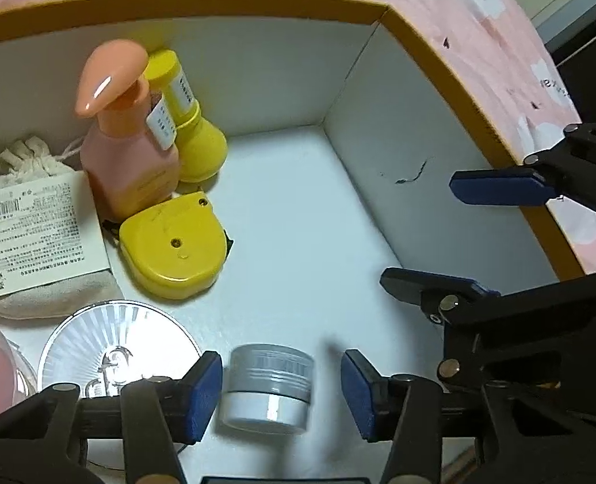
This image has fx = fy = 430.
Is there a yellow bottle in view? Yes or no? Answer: Yes.
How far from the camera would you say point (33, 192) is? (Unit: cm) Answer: 18.2 centimetres.
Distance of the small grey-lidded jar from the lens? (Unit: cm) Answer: 15.7 centimetres.
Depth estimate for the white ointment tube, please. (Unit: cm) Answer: I'd need a view that shows the white ointment tube, and this one doesn't.
